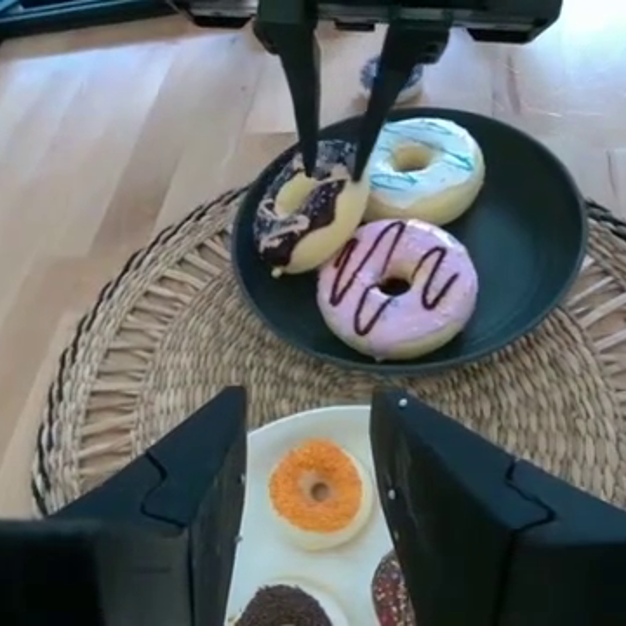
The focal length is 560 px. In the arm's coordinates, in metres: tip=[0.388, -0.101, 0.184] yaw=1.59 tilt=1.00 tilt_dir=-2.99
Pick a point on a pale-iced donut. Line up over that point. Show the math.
Pale-iced donut: at (425, 166)
Where the gripper would land: (352, 592)
Offset right in the picture ≈ 0.071 m
Offset up in the picture ≈ 0.230 m
Picture right, in the arm's axes = (cos(yaw), sin(yaw)) = (cos(1.59), sin(1.59)) = (-0.019, 1.000)
Picture up, in the arm's axes = (-sin(yaw), cos(yaw)) = (-1.000, -0.019)
Move = offset right × picture right + offset up × picture up = 0.071 × (-0.019, 1.000) + 0.230 × (-1.000, -0.019) = (-0.231, 0.067) m
Target = tip + move = (0.388, -0.101) + (-0.231, 0.067) = (0.157, -0.034) m
Length of the move = √((-0.231)² + 0.067²) = 0.241 m
Lined up to begin with (within 0.02 m)? 0.241 ≥ 0.02, so no
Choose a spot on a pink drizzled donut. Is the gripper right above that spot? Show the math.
Pink drizzled donut: at (397, 284)
Where the gripper would land: (352, 592)
Offset right in the picture ≈ 0.042 m
Offset up in the picture ≈ 0.147 m
Picture right, in the arm's axes = (cos(yaw), sin(yaw)) = (cos(1.59), sin(1.59)) = (-0.019, 1.000)
Picture up, in the arm's axes = (-sin(yaw), cos(yaw)) = (-1.000, -0.019)
Move = offset right × picture right + offset up × picture up = 0.042 × (-0.019, 1.000) + 0.147 × (-1.000, -0.019) = (-0.148, 0.039) m
Target = tip + move = (0.388, -0.101) + (-0.148, 0.039) = (0.240, -0.062) m
Length of the move = √((-0.148)² + 0.039²) = 0.153 m
Lined up (within 0.02 m)? 0.153 ≥ 0.02, so no
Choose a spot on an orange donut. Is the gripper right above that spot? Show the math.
Orange donut: at (315, 487)
Where the gripper would land: (352, 592)
Offset right in the picture ≈ -0.011 m
Offset up in the picture ≈ 0.042 m
Picture right, in the arm's axes = (cos(yaw), sin(yaw)) = (cos(1.59), sin(1.59)) = (-0.019, 1.000)
Picture up, in the arm's axes = (-sin(yaw), cos(yaw)) = (-1.000, -0.019)
Move = offset right × picture right + offset up × picture up = -0.011 × (-0.019, 1.000) + 0.042 × (-1.000, -0.019) = (-0.042, -0.012) m
Target = tip + move = (0.388, -0.101) + (-0.042, -0.012) = (0.346, -0.113) m
Length of the move = √((-0.042)² + (-0.012)²) = 0.044 m
Lined up (within 0.02 m)? 0.044 ≥ 0.02, so no
